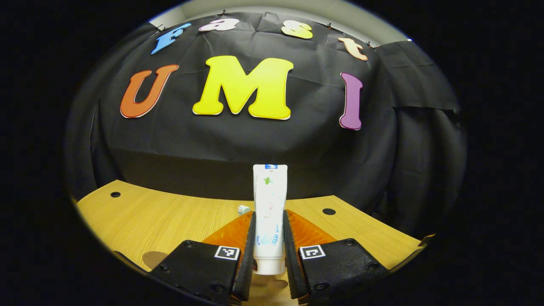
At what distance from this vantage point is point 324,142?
0.487 m

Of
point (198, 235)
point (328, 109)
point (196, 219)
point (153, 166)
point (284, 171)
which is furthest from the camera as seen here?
point (328, 109)

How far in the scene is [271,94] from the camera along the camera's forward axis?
0.429 m

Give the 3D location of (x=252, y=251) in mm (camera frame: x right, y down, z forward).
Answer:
(-12, 72, 68)

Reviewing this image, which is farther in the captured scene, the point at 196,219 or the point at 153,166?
the point at 153,166

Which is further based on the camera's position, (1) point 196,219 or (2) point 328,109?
(2) point 328,109

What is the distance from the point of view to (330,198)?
1.733 feet

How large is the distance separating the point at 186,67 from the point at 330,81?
586 mm

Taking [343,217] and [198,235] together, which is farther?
[343,217]

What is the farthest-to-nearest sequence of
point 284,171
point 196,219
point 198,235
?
point 196,219
point 198,235
point 284,171

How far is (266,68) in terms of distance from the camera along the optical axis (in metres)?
0.408

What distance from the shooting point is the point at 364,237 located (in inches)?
9.66

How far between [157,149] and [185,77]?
0.313m

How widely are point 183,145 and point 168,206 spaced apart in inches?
9.21

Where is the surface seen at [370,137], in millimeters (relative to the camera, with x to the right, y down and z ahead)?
(453, -92, 484)

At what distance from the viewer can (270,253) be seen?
0.297ft

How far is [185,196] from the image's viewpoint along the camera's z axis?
1.319ft

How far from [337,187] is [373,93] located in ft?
1.865

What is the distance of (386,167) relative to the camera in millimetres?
478

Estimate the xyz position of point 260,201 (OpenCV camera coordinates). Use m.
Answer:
(-0.009, 0.051, 0.128)

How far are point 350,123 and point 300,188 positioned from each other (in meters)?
0.364

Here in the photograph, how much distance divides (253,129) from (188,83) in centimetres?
31.7

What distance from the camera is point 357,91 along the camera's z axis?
0.454m
